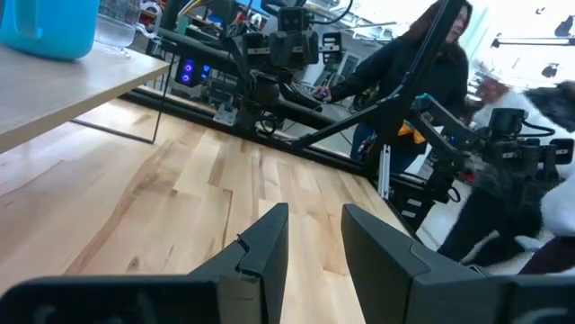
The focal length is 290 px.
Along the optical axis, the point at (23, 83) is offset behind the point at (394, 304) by 15.9 centimetres.
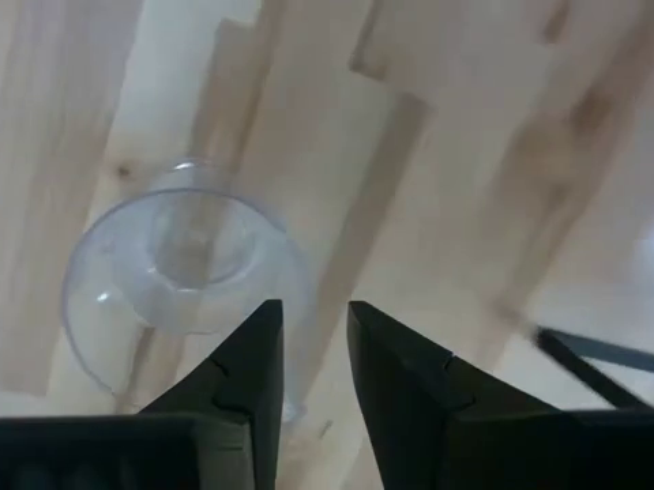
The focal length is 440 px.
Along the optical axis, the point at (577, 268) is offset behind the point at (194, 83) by 7.7 centimetres.
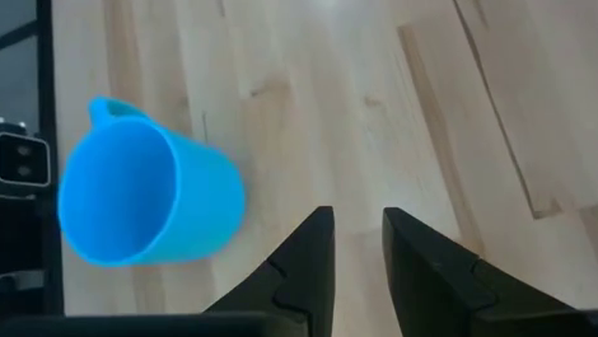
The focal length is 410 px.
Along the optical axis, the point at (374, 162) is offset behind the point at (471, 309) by 22.3 centimetres.
